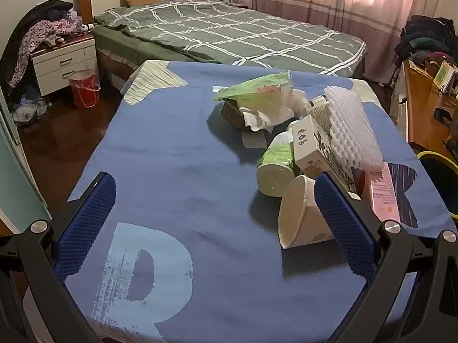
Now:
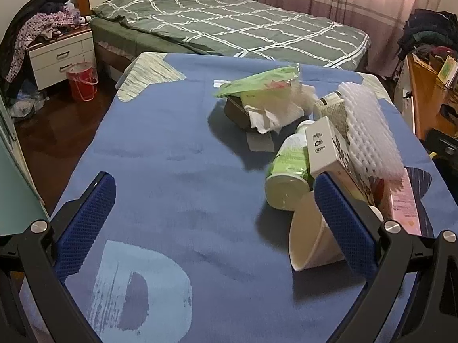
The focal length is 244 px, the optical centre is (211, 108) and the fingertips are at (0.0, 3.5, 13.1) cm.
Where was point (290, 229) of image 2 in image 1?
[279, 213]
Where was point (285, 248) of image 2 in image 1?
[275, 230]
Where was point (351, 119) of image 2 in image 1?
[333, 117]
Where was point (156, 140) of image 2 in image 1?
[161, 139]
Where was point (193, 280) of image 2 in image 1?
[194, 256]
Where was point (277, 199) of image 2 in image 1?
[267, 187]
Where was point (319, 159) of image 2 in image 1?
[302, 150]
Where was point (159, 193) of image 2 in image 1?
[164, 184]
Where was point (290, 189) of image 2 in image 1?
[278, 177]
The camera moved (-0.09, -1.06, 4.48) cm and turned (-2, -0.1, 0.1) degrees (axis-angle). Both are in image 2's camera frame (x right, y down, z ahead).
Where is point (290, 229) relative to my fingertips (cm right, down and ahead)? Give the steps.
Same point in image 1: (279, 213)
Lens distortion: too large to triangulate
Depth ~ 22.4 cm
Right of the camera ~ 8.4 cm
Down from the camera ~ 12.8 cm
From the fingertips = (right, down, depth) - fingertips = (8.4, 12.8, 22.4) - (0.0, 3.5, 13.1) = (8.4, 9.3, 9.3) cm
Between the fingers? no
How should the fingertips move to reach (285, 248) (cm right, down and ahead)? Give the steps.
Same point in image 1: (275, 230)
Lens distortion: too large to triangulate
Depth ~ 21.8 cm
Right of the camera ~ 7.8 cm
Down from the camera ~ 14.8 cm
From the fingertips = (right, down, depth) - fingertips = (7.8, 14.8, 21.8) - (0.0, 3.5, 13.1) = (7.8, 11.3, 8.7) cm
Between the fingers? no
